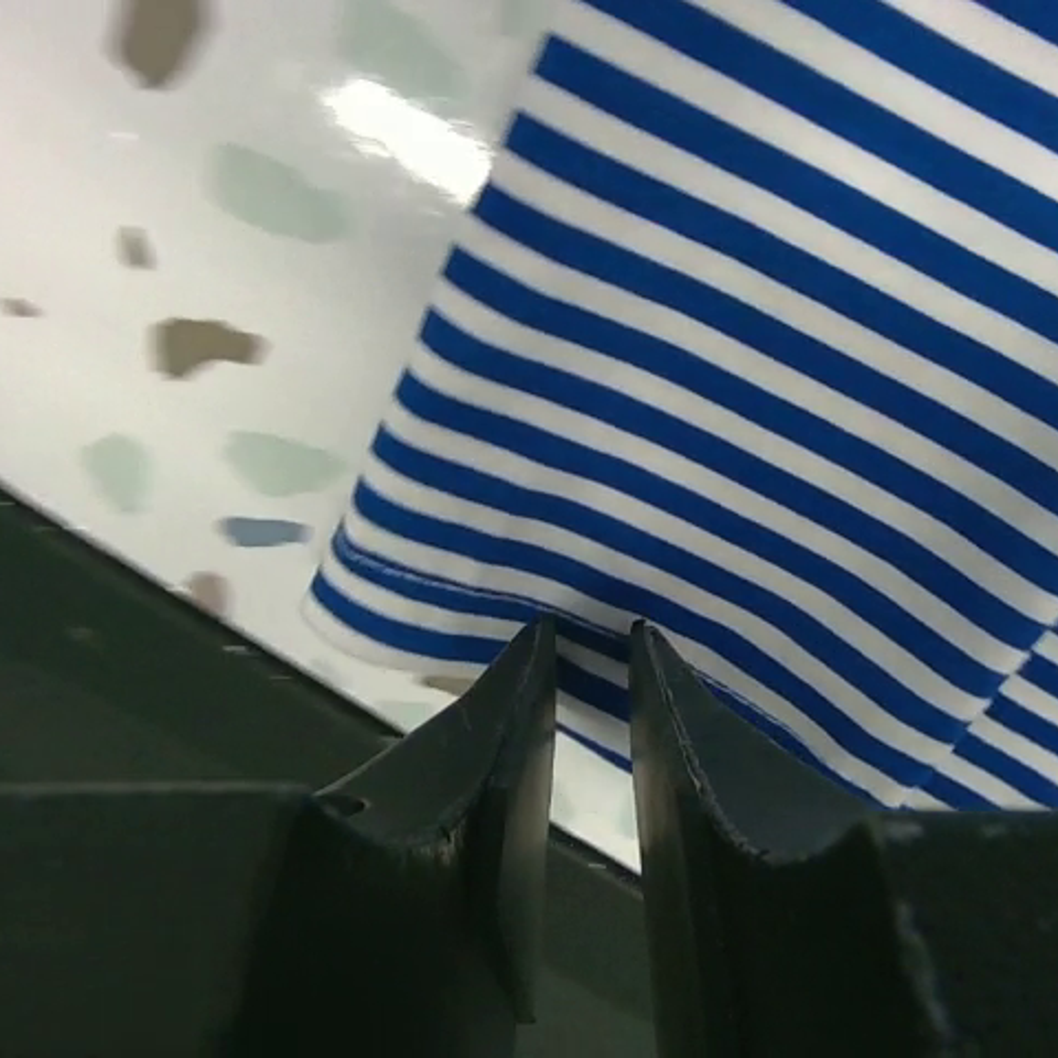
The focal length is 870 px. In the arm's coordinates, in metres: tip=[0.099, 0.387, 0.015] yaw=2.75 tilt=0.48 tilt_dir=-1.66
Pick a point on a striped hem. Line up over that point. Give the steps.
Striped hem: at (448, 596)
Where the gripper would land: (593, 632)
Offset right in the picture ≈ -0.026 m
Offset up in the picture ≈ 0.005 m
Picture right, in the arm's axes = (cos(yaw), sin(yaw)) = (cos(2.75), sin(2.75)) = (-0.924, 0.382)
Picture up, in the arm's axes = (-sin(yaw), cos(yaw)) = (-0.382, -0.924)
Move = offset right × picture right + offset up × picture up = -0.026 × (-0.924, 0.382) + 0.005 × (-0.382, -0.924) = (0.022, -0.015) m
Target = tip + move = (0.099, 0.387) + (0.022, -0.015) = (0.121, 0.372) m
Length of the move = √(0.022² + (-0.015)²) = 0.027 m
Already lined up (within 0.02 m)? 0.027 ≥ 0.02, so no
